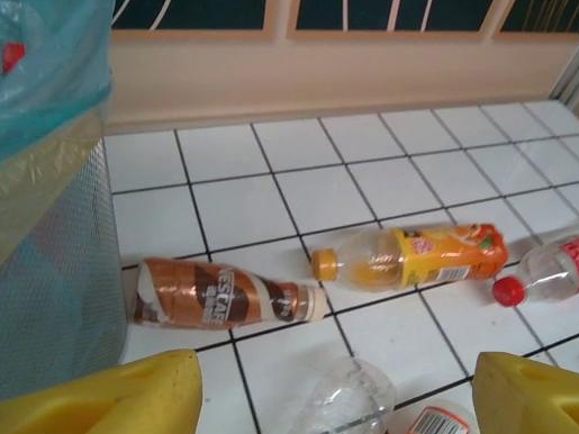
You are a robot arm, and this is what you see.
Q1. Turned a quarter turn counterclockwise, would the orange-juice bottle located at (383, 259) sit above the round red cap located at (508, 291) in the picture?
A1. No

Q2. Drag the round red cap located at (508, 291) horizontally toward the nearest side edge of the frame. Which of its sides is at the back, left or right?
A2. Left

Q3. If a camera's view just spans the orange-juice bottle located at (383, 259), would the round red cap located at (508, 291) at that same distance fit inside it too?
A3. Yes

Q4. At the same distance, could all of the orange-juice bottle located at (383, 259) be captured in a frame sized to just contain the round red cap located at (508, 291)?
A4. No

